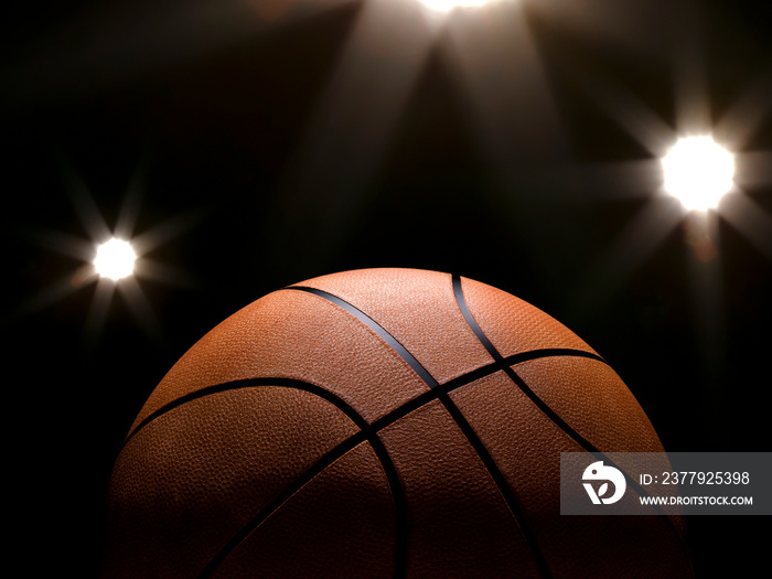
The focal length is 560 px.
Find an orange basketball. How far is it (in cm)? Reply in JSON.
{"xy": [382, 441], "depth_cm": 22.0}
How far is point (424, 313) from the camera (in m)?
0.261
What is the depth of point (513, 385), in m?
0.242
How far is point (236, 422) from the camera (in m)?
0.230
